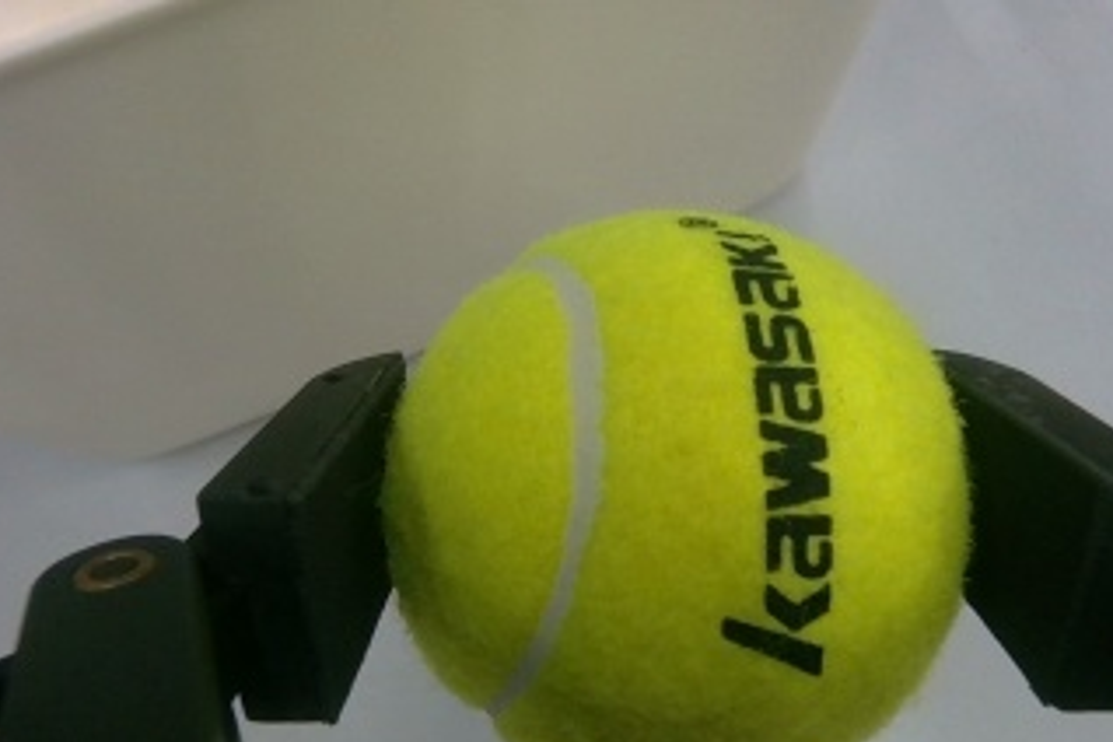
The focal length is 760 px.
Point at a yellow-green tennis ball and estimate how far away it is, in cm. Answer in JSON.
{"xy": [677, 491], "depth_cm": 6.9}
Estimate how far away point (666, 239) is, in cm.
8.2
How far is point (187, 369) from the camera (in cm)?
17.7
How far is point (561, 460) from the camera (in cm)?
7.2
